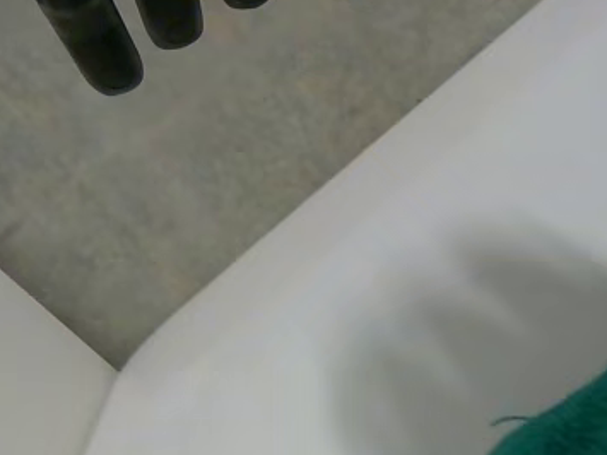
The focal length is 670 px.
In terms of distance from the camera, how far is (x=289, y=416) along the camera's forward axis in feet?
0.883

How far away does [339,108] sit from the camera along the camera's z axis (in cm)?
53.9

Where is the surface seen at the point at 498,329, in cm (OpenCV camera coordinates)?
(6.2, 3.2, 20.7)

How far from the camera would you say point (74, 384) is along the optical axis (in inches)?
20.05

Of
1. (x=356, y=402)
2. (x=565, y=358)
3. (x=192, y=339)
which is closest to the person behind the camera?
(x=565, y=358)

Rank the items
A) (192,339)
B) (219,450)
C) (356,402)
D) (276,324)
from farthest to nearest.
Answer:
(192,339), (276,324), (219,450), (356,402)

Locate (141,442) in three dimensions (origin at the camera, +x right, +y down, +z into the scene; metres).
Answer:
(-0.091, 0.121, 0.386)

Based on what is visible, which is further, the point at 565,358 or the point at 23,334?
the point at 23,334

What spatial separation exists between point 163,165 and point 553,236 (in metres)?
0.378

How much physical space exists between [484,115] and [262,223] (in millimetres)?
231

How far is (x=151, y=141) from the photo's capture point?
0.539 m

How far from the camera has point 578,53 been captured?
1.158 feet

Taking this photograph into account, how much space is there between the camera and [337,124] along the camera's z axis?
0.542m

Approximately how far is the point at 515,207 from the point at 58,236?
40.4cm

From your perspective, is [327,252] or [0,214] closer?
[327,252]

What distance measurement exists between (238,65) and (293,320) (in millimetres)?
248

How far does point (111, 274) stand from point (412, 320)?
0.370 metres

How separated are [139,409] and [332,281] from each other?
0.168 metres

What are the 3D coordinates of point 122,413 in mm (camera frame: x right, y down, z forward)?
(-121, 125, 464)

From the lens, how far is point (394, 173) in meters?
0.431

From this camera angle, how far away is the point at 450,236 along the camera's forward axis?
11.34 inches

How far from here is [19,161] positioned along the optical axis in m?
0.539
